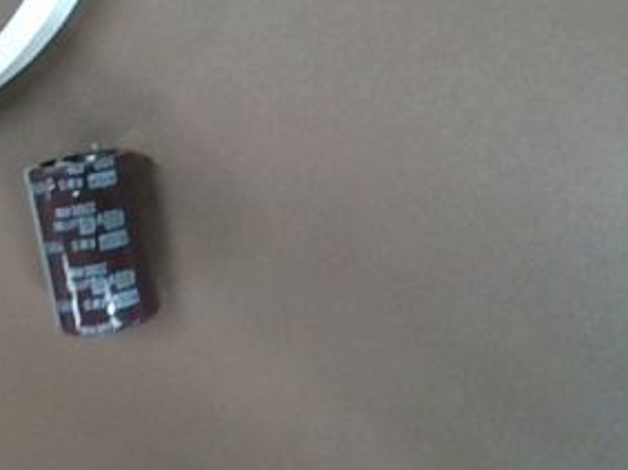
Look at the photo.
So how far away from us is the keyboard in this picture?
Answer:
keyboard not visible
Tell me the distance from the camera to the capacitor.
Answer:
~8.6 inches
